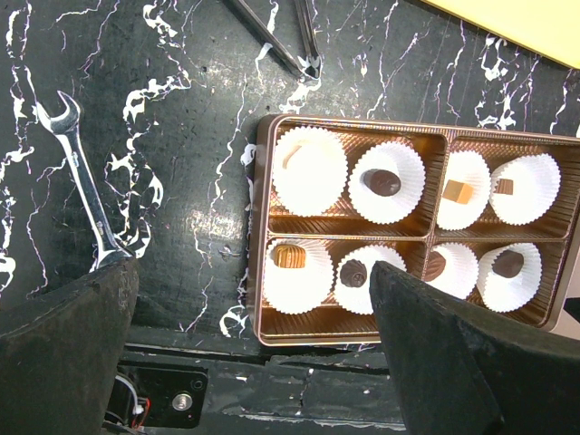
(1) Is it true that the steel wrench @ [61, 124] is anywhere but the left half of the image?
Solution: no
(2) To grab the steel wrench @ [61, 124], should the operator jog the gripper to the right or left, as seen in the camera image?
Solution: left
